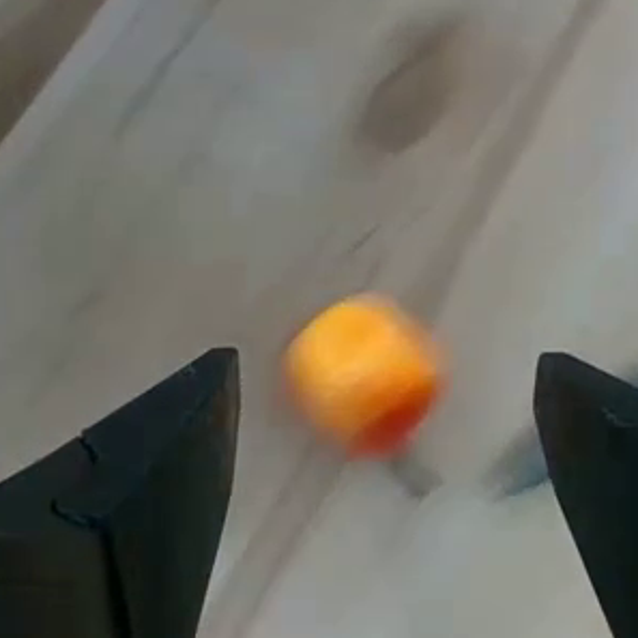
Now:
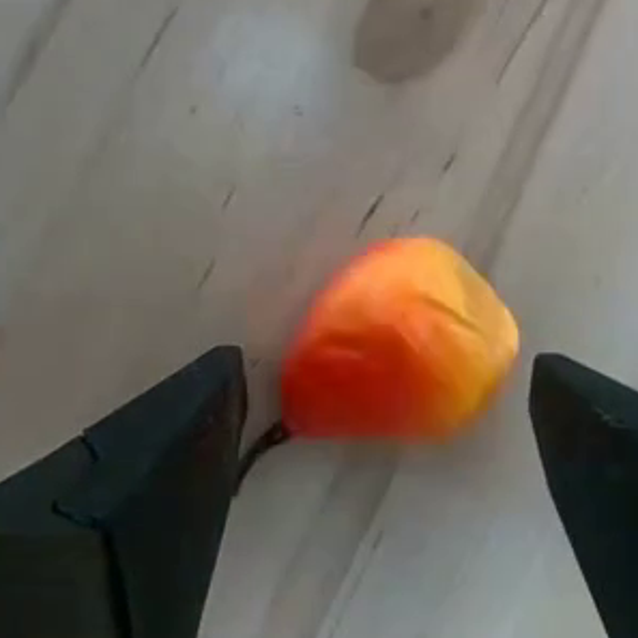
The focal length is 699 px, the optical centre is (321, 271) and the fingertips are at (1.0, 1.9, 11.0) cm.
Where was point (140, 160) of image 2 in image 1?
[193, 205]
